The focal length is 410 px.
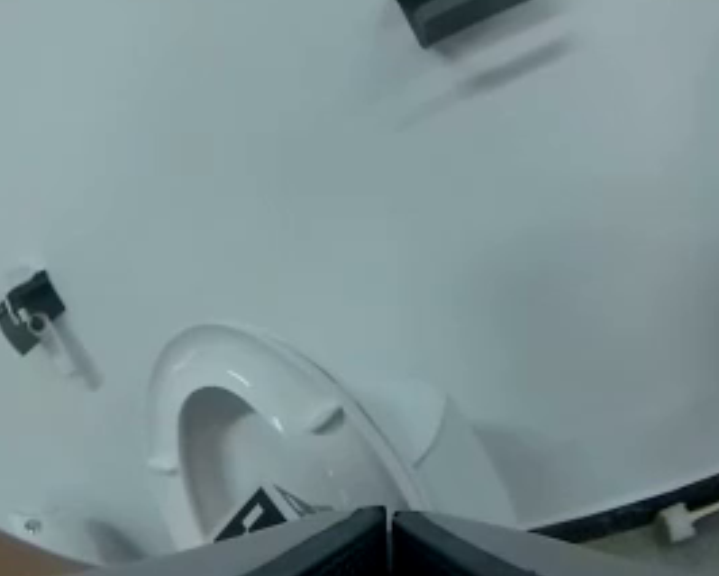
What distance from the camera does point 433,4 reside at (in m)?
0.429

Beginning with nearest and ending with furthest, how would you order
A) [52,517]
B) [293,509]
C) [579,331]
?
1. [293,509]
2. [579,331]
3. [52,517]

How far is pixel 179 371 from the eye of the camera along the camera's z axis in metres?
0.457

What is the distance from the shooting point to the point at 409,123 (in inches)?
22.03

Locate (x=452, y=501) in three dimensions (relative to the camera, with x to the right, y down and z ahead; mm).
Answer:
(97, 228, 395)

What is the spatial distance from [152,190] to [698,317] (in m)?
0.962

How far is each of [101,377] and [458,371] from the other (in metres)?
0.858

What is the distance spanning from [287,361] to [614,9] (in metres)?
0.606

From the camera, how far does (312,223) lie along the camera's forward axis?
64.9 centimetres

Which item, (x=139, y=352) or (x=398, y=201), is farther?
(x=139, y=352)

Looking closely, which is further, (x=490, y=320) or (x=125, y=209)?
(x=125, y=209)

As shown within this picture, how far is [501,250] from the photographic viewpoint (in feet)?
1.921

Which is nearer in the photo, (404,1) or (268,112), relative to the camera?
(404,1)

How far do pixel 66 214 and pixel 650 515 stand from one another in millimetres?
1388

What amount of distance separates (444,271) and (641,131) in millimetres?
355

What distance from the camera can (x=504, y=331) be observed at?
62.7cm

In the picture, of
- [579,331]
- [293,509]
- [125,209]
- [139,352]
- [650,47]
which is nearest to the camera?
[293,509]

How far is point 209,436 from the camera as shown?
460 millimetres

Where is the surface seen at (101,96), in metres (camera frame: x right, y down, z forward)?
(-0.480, -0.357, 0.667)

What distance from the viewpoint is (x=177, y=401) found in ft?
1.517

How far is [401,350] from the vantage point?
0.687 meters

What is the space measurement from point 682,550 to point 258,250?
1006 mm

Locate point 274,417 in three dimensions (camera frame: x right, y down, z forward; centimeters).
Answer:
(-9.1, 13.5, 41.5)
